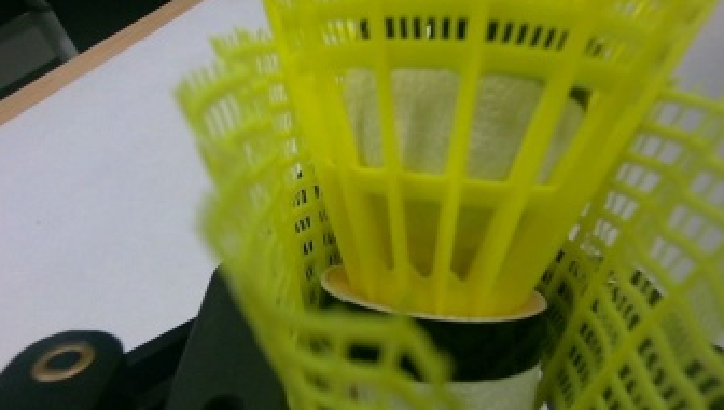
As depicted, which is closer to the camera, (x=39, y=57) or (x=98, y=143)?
(x=98, y=143)

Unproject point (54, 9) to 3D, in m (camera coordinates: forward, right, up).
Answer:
(1.557, -1.008, 0.639)

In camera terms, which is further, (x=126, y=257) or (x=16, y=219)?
(x=16, y=219)

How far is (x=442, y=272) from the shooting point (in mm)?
66

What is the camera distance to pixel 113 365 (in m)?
0.060

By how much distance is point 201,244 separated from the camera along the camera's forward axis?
21.6cm

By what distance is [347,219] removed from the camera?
70mm

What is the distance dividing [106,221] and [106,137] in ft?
0.290

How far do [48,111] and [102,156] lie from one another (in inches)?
3.93

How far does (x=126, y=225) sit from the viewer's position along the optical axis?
0.235 m

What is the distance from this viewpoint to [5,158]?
30.4 cm

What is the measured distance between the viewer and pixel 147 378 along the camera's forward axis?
70mm

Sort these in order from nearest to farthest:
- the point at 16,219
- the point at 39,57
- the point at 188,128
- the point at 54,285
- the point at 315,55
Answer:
the point at 315,55
the point at 54,285
the point at 16,219
the point at 188,128
the point at 39,57

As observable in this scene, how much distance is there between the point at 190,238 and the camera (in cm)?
22.0

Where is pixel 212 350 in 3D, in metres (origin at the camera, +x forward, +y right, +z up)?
(0.065, -0.021, -0.020)

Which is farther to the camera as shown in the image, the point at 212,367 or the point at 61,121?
the point at 61,121

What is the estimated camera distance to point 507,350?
6.6 centimetres

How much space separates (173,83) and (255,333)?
32.2 cm

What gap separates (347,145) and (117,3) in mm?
2092

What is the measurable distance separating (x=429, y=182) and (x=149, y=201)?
0.221 m

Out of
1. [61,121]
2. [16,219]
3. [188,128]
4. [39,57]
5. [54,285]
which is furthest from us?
[39,57]

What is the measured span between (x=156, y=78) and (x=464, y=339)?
35.7cm

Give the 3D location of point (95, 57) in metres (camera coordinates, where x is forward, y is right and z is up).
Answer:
(0.464, -0.261, 0.145)
